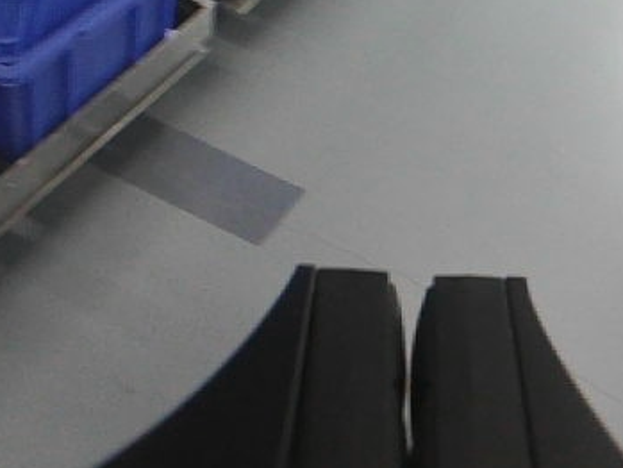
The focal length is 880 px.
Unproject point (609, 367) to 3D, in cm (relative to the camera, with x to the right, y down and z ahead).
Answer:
(43.2, 19.3, 127.9)

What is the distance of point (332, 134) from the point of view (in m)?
1.55

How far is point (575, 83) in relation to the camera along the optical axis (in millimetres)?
1661

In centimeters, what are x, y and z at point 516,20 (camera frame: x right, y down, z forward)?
(42.7, -44.3, 177.9)

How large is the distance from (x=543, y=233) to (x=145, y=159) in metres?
0.67

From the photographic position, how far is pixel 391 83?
1.64 meters

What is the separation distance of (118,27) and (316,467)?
1.20 m

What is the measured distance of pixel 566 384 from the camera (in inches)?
4.28

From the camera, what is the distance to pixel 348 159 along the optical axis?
1.51 meters

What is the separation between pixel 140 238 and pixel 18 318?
0.20 meters

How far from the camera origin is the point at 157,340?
1.28m

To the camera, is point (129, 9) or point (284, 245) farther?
point (284, 245)

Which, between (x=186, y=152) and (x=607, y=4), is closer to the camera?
(x=186, y=152)

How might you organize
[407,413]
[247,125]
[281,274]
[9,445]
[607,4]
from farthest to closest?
[607,4] > [247,125] > [281,274] > [9,445] > [407,413]

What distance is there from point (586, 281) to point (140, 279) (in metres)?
0.68

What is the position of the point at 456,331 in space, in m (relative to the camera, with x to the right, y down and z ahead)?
(0.019, 0.012, 0.114)

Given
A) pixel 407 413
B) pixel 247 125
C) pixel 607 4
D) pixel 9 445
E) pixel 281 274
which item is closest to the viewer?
pixel 407 413

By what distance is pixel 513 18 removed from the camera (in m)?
1.78

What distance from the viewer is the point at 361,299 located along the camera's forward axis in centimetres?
12.1

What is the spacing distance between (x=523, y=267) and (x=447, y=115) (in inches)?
13.67

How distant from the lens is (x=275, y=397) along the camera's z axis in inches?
3.92

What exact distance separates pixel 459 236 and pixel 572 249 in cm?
18.3

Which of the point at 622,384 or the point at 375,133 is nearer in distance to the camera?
the point at 622,384
